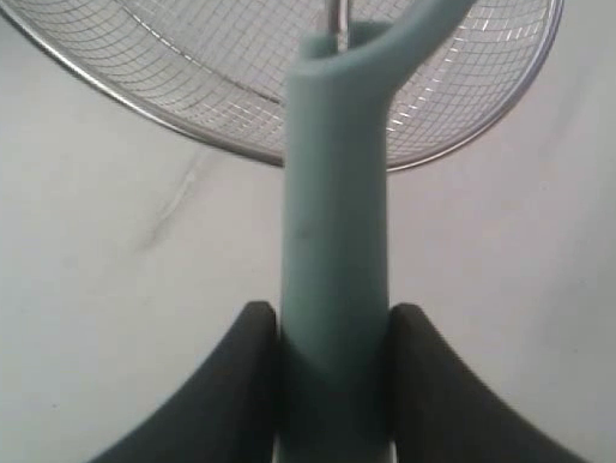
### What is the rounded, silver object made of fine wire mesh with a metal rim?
A mesh strainer

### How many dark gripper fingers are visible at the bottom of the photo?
There are two dark gripper fingers.

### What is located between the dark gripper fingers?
A greenish-blue handle

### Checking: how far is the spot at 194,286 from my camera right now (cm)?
Around 28.8 centimeters.

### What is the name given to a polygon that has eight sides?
An octagon

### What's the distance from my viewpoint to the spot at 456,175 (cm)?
I'd estimate 29.7 centimeters.

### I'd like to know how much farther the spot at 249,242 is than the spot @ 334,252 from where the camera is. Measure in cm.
18.6 centimeters behind.

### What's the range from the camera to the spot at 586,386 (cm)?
Maybe 28.7 centimeters.

